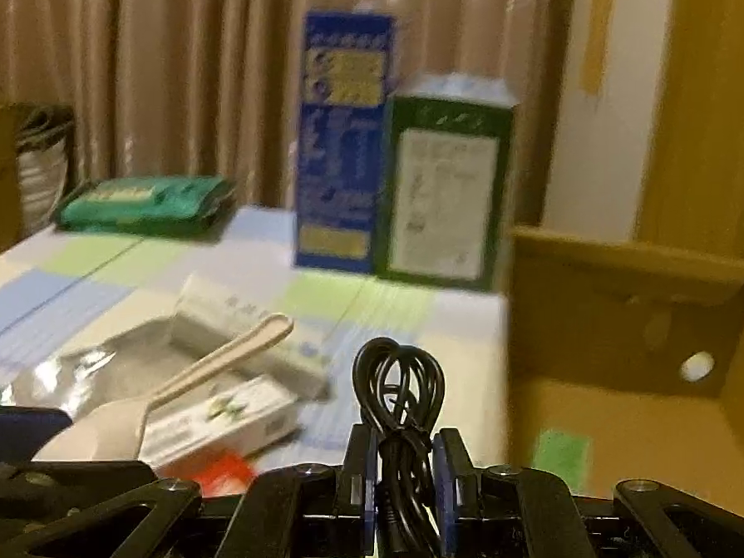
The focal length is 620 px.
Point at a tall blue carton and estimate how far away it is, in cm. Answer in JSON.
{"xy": [347, 46], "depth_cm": 56.2}
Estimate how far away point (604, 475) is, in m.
0.399
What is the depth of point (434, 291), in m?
0.638
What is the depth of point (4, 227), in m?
1.257
